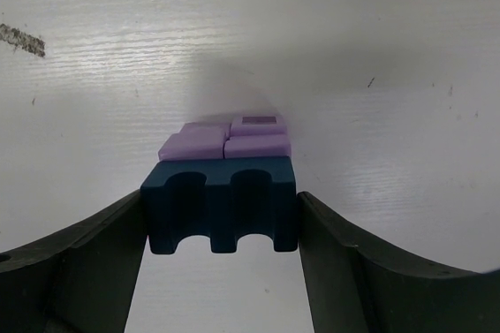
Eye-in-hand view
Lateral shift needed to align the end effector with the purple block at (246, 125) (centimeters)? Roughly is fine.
Something like 1 centimeter right.

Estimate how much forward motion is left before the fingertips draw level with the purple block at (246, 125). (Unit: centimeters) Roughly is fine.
About 4 centimeters, forward only.

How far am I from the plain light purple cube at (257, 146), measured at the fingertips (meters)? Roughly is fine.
About 0.03 meters.

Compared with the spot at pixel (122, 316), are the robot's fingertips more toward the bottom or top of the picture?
The robot's fingertips are closer to the top edge than the spot at pixel (122, 316).

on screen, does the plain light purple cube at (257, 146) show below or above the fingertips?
In the image, the plain light purple cube at (257, 146) is above the fingertips.

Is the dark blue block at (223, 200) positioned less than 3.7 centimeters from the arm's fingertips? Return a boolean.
True

